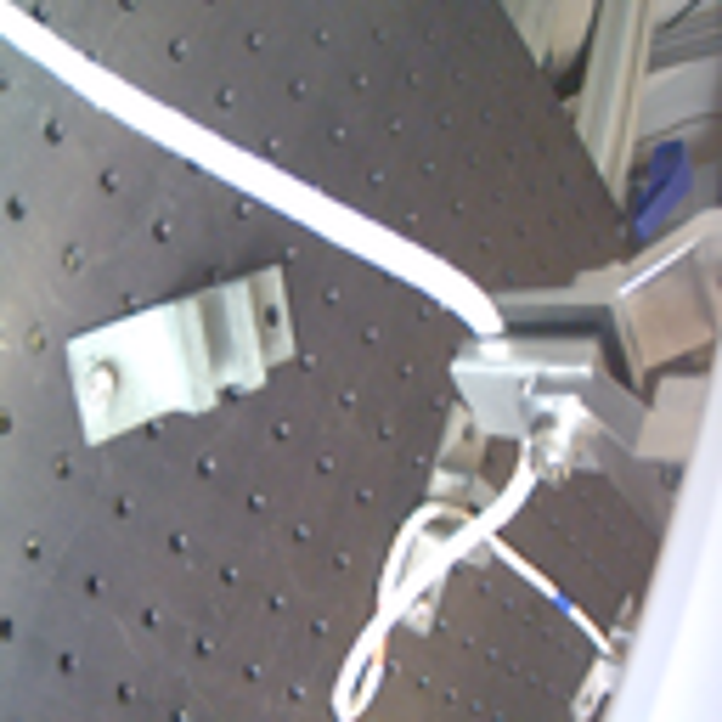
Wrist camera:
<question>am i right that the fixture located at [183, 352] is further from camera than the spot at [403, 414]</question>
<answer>no</answer>
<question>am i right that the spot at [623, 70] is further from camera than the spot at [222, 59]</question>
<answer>yes</answer>
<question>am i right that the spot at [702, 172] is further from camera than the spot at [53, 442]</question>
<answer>yes</answer>
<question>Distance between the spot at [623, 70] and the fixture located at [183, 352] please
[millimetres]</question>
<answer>I'd say 444 mm.</answer>
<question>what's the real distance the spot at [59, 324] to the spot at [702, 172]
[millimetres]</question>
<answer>That's roughly 631 mm.</answer>
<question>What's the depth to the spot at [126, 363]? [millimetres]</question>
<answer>Somewhere near 200 mm.</answer>
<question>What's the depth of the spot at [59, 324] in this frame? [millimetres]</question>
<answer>Roughly 188 mm.</answer>
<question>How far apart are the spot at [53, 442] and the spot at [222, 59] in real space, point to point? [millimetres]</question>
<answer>Somewhere around 129 mm.</answer>
